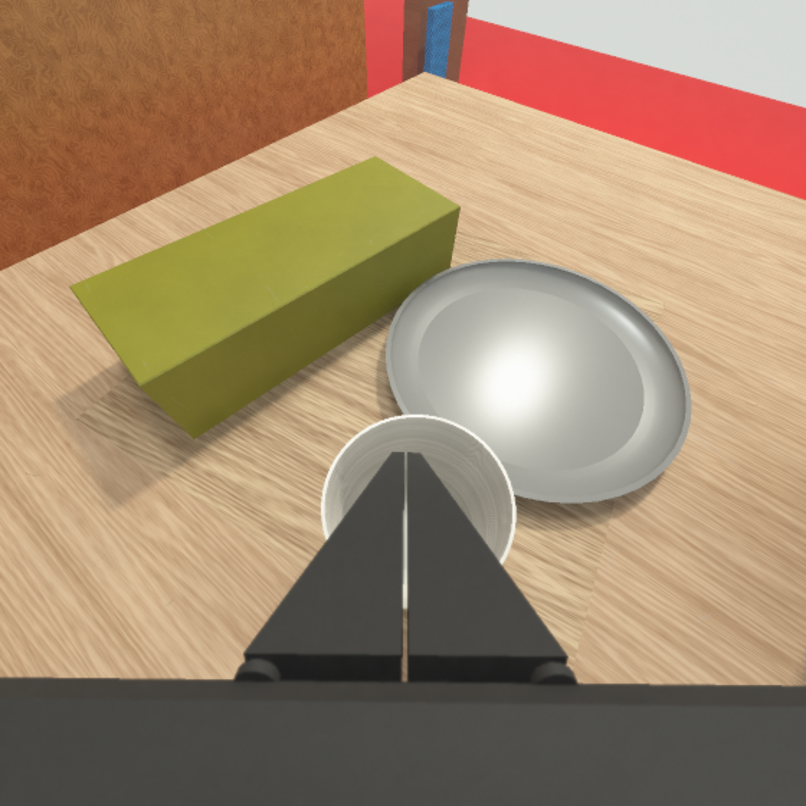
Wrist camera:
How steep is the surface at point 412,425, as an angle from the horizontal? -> 88 deg
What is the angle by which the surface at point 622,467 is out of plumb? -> 68 deg
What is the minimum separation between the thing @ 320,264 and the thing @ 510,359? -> 0.005 metres
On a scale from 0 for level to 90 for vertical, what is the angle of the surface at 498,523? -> 87 deg
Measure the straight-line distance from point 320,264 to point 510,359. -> 0.144 metres
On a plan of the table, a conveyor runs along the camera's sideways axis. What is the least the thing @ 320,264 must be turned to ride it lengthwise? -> 44 deg
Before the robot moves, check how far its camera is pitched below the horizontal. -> 59 deg
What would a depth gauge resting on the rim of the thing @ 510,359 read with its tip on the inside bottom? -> 0.011 metres
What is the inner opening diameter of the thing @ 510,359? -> 0.197 metres
